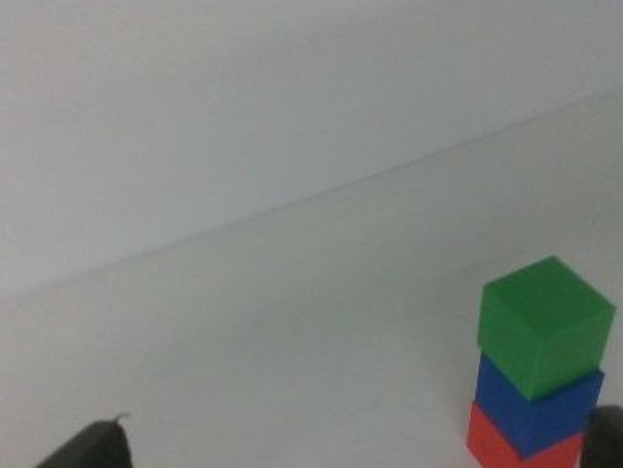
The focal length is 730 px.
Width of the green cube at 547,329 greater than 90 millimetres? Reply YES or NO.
NO

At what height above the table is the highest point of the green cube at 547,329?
157 millimetres

